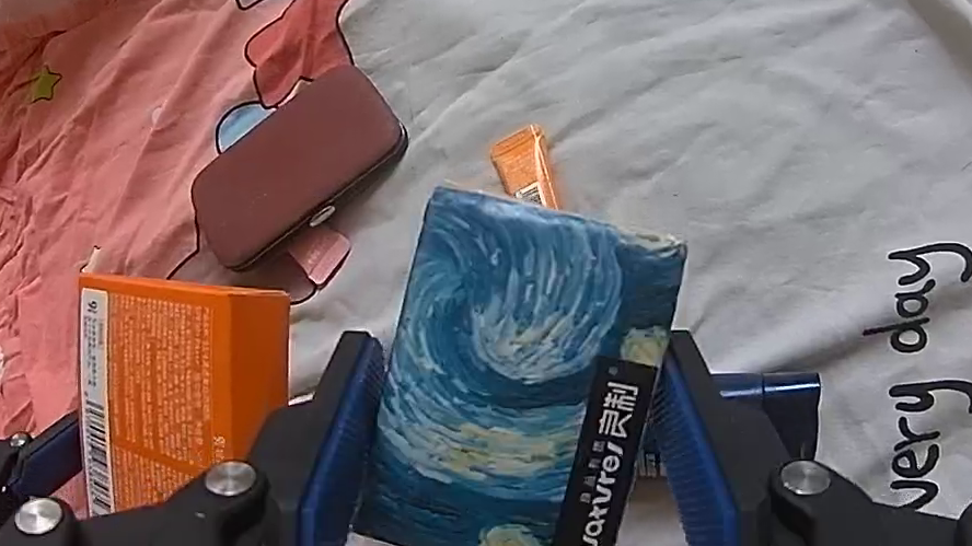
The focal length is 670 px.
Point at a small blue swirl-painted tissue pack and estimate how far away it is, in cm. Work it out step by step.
Pixel: (534, 318)
Edges: (389, 362), (645, 421)
Apparent size = √((645 - 389)² + (421 - 362)²) = 263 px
Real size ≈ 4.3 cm
Distance from the camera = focal length · real size / apparent size = 670 · 4.3 / 263 = 11.0 cm
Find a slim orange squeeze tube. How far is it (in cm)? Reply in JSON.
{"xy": [522, 155], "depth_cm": 27.9}
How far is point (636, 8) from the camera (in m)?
0.283
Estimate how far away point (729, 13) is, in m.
0.268
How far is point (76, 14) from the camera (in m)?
0.414
